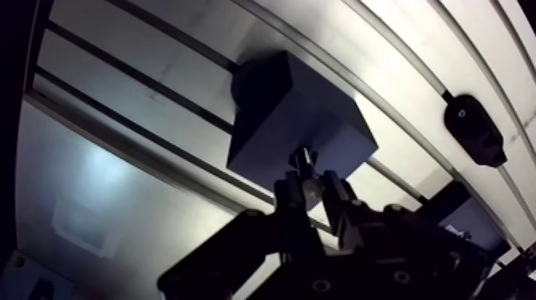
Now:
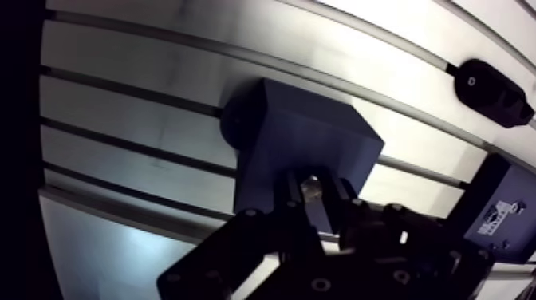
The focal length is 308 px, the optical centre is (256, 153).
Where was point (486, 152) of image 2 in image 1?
[451, 178]
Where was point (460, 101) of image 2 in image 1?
[445, 127]
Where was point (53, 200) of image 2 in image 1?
[36, 107]
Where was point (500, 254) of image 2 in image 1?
hidden
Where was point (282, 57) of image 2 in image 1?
[306, 34]
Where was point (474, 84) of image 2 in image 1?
[463, 117]
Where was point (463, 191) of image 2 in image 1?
[420, 204]
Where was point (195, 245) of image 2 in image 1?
[164, 183]
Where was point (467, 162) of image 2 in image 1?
[432, 180]
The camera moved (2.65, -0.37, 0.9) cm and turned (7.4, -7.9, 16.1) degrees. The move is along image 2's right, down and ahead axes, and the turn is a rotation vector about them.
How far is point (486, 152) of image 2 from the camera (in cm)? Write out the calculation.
Match in image 1: (451, 178)
Lens distortion: too large to triangulate
Estimated depth ≈ 25.5 cm
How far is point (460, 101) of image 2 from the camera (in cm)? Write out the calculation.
Match in image 1: (445, 127)
Lens distortion: too large to triangulate
Estimated depth ≈ 23.0 cm
